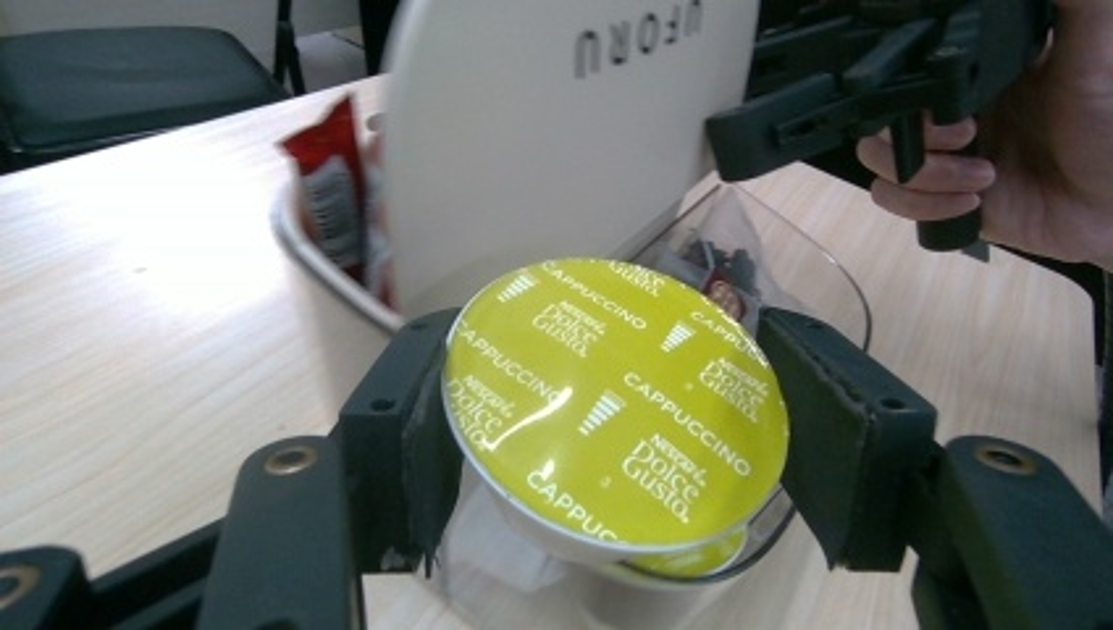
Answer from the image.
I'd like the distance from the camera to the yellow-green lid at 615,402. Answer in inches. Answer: 3.1 inches
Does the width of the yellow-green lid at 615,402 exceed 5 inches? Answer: nope
